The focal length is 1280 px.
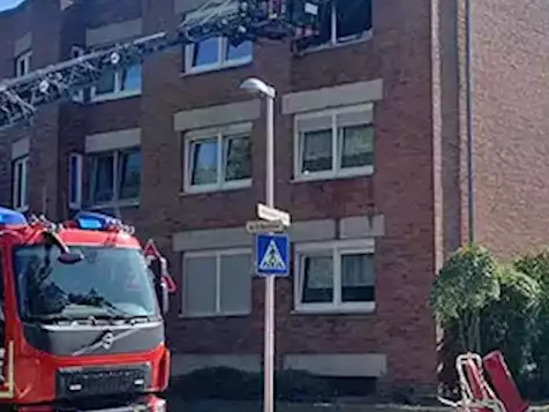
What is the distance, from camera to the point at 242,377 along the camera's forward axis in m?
25.0

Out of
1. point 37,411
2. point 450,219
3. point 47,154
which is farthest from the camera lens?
point 47,154

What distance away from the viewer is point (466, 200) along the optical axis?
974 inches

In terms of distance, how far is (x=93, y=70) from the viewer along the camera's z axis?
26.3 m

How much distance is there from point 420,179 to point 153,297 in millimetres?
11135

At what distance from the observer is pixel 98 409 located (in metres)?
13.0

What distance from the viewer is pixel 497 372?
14.1m

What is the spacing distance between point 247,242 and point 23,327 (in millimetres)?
14465

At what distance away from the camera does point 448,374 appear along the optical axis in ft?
76.8

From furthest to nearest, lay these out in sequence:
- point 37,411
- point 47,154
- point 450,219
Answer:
point 47,154
point 450,219
point 37,411

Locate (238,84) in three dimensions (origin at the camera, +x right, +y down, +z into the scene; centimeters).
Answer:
(-77, -258, 2713)

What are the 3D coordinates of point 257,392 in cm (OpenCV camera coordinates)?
(-32, 356, 2430)

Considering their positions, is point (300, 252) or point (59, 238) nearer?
point (59, 238)

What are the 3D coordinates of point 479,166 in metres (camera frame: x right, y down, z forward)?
(4.03, -0.77, 25.17)

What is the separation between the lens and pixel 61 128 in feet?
100

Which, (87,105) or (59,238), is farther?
(87,105)

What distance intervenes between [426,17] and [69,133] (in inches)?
399

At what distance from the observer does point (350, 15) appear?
25905 mm

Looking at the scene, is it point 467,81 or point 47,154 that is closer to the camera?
point 467,81

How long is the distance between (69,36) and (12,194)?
14.2 feet

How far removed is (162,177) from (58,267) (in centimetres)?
1547

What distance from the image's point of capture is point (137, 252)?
45.4ft

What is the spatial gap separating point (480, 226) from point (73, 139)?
35.2ft
